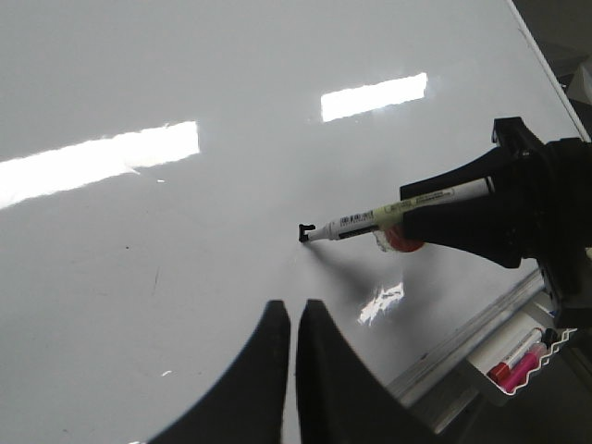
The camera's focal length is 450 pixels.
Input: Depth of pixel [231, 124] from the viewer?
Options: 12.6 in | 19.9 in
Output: 12.6 in
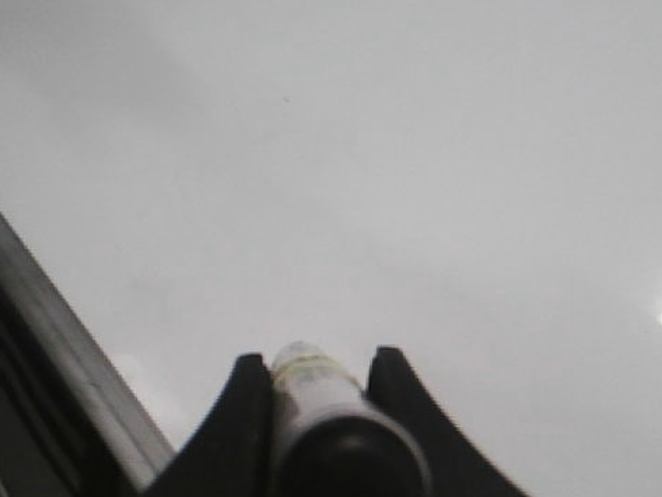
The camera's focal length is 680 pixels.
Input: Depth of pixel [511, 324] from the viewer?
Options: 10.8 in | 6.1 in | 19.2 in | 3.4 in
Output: 10.8 in
